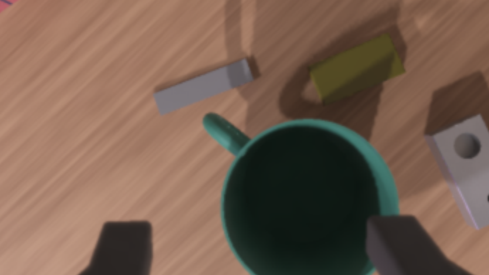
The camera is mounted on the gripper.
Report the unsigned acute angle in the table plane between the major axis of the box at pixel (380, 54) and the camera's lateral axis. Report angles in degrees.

23

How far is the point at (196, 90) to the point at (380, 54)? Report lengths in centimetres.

12.0

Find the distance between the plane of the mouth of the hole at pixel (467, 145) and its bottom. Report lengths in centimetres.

1.2

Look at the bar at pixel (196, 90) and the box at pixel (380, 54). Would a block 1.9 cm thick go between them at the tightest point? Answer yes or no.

Yes.

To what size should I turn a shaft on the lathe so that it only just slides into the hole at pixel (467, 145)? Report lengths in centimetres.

1.6

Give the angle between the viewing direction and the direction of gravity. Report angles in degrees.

3

